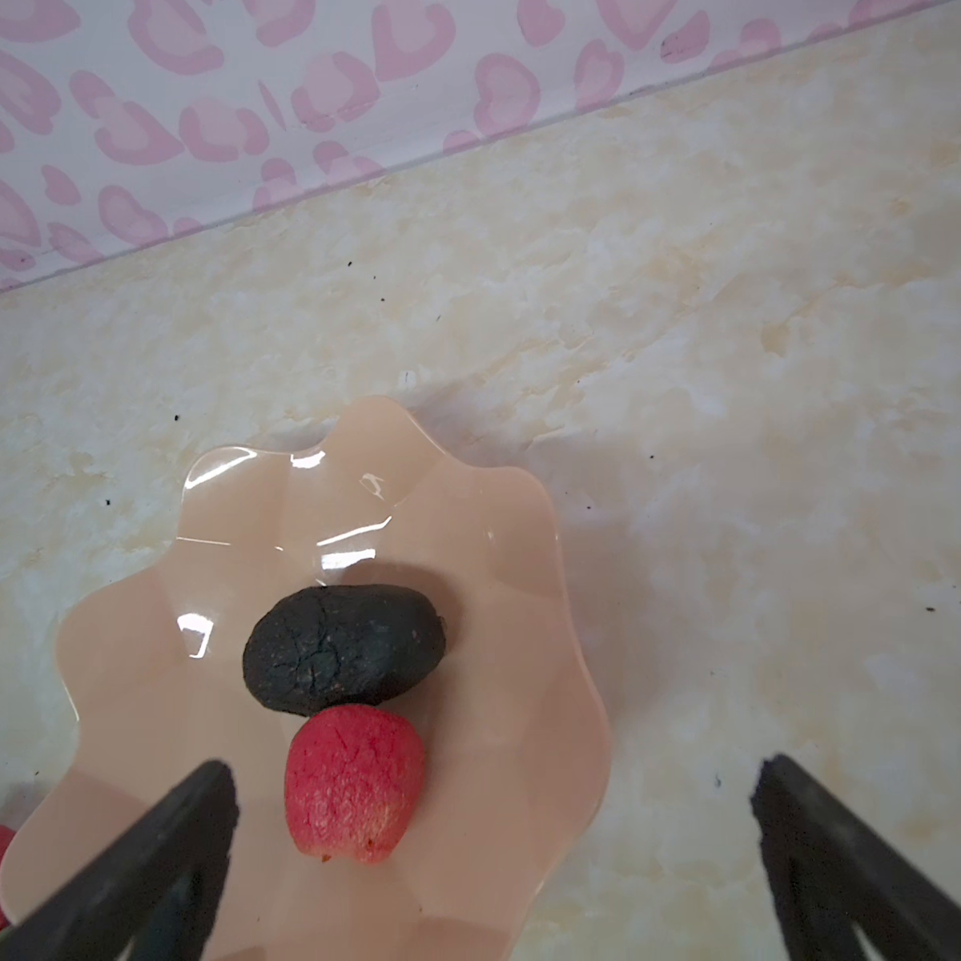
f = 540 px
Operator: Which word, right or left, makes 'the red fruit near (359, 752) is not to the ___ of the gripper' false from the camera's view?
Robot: left
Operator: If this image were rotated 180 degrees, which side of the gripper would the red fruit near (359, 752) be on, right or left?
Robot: right
